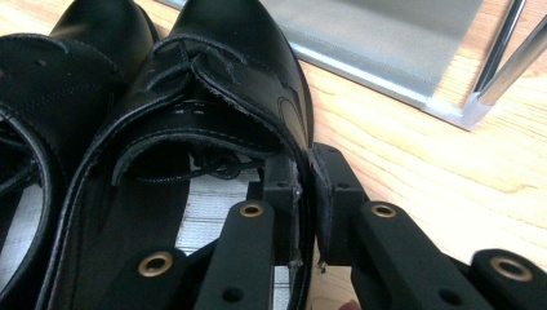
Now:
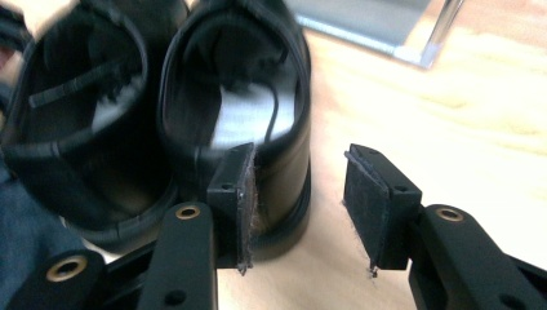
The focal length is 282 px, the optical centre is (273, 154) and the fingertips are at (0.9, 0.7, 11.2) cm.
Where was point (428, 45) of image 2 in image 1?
[476, 102]
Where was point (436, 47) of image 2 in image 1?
[488, 107]
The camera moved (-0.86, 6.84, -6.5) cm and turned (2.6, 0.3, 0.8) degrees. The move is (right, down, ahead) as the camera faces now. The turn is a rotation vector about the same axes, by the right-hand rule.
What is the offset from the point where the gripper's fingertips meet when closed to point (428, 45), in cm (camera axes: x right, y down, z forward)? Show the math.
Same point in image 1: (476, 102)
Lens distortion: small
With the camera's turn undone = (476, 102) rotated by (-2.6, -0.3, -0.8) degrees = (472, 113)
Parallax in y = 113 - 45 = 68 px
Pixels from centre = 113 - 154 = -41 px
Depth = (focal length * move down - pixels from centre * move ahead) / parallax = (282 * 6.84 - (-41) * (-6.5)) / 68 = (1928.88 - 266.5) / 68 = 1662.38 / 68 = 24.4 cm
Right of the camera ~ 13.7 cm
Down from the camera ~ -9.5 cm
From the fingertips = (right, down, depth) - fingertips = (13.7, -9.5, 24.4) - (0.9, 0.7, 11.2) = (12.8, -10.2, 13.2) cm
Between the fingers? no
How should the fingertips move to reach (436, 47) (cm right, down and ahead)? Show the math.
Same point in image 1: (488, 107)
Lens distortion: small
With the camera's turn undone = (488, 107) rotated by (-2.6, -0.3, -0.8) degrees = (484, 117)
Parallax in y = 117 - 47 = 70 px
Pixels from centre = 117 - 154 = -37 px
Depth = (focal length * move down - pixels from centre * move ahead) / parallax = (282 * 6.84 - (-37) * (-6.5)) / 70 = (1928.88 - 240.5) / 70 = 1688.38 / 70 = 24.1 cm
Right of the camera ~ 14.2 cm
Down from the camera ~ -9.3 cm
From the fingertips = (right, down, depth) - fingertips = (14.2, -9.3, 24.1) - (0.9, 0.7, 11.2) = (13.3, -10.0, 12.9) cm
Between the fingers? no
